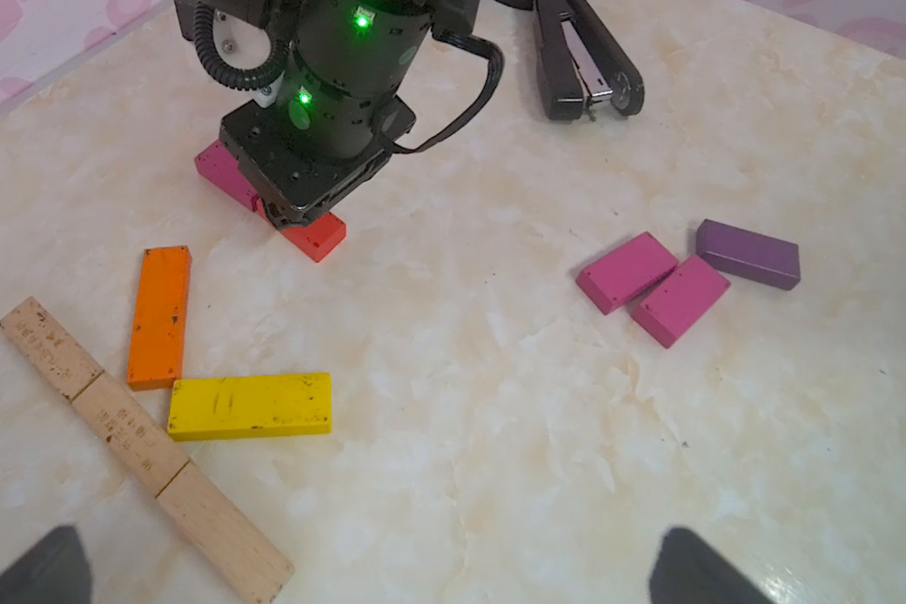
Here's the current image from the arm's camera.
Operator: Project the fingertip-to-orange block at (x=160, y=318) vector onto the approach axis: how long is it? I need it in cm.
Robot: 23.6 cm
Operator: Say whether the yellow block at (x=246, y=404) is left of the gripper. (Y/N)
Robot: Y
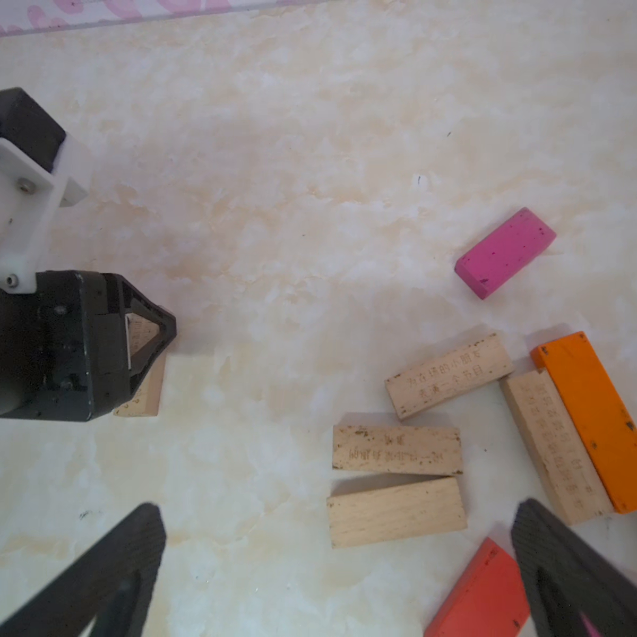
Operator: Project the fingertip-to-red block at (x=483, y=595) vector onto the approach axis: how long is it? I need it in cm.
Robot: 4.3 cm
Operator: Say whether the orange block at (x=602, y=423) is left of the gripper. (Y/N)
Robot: N
